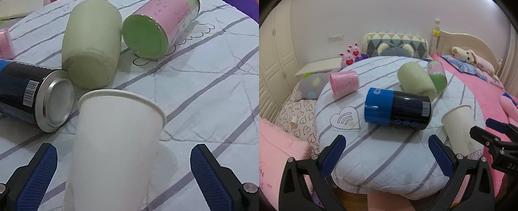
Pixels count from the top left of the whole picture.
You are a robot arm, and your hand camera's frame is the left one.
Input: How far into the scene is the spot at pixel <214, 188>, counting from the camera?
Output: about 0.085m
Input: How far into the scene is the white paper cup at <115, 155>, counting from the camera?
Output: about 0.127m
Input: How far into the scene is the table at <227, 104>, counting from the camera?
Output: about 0.204m
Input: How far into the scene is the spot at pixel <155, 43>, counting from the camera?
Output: about 0.241m
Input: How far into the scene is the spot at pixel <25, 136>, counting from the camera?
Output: about 0.206m
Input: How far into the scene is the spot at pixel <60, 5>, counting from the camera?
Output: about 0.429m
